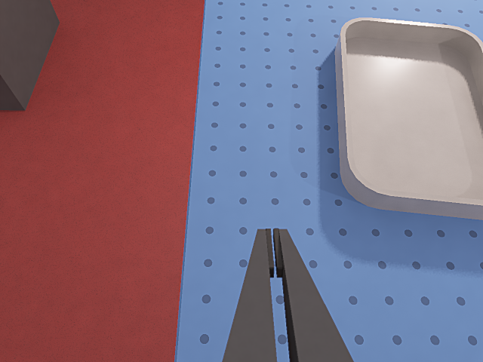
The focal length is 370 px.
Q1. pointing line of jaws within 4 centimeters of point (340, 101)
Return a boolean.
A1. false

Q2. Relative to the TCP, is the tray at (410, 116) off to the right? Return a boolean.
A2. true

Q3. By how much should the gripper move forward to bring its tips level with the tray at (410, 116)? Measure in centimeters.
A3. 27.8

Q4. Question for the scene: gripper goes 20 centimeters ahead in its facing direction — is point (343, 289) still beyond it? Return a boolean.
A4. false

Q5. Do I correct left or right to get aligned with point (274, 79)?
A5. right

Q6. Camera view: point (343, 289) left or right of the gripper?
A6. right

